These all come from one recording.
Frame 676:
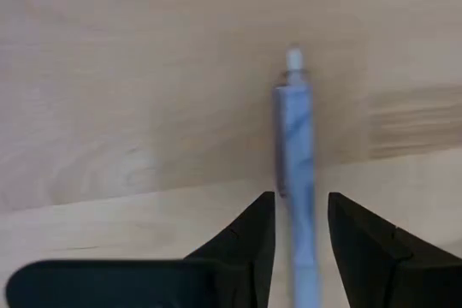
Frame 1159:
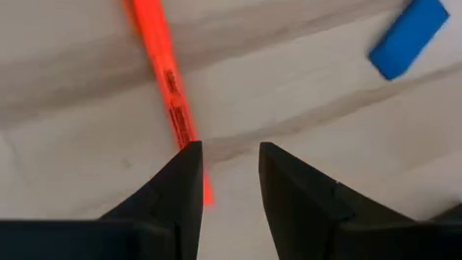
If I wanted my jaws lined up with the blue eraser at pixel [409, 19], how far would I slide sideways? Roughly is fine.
right 10 centimeters
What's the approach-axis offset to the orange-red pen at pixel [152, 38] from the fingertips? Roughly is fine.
4 centimeters
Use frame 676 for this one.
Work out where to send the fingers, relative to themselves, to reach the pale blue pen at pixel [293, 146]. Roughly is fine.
left 0 centimeters, up 2 centimeters, forward 0 centimeters
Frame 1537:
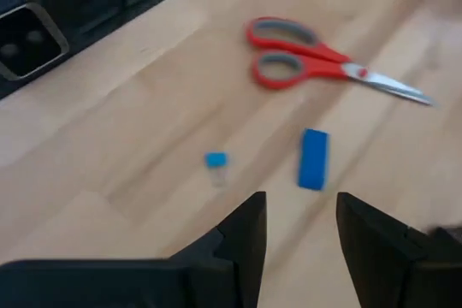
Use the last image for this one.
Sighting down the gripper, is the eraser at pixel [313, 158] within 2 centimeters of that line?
no
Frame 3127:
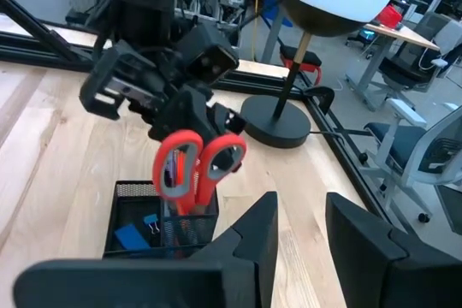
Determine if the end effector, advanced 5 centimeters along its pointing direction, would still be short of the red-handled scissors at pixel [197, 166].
yes
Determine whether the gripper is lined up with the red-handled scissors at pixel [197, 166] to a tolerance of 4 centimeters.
no
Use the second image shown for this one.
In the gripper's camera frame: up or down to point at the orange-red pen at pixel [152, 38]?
up
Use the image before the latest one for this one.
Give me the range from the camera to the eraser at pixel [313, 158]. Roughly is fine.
22 centimeters
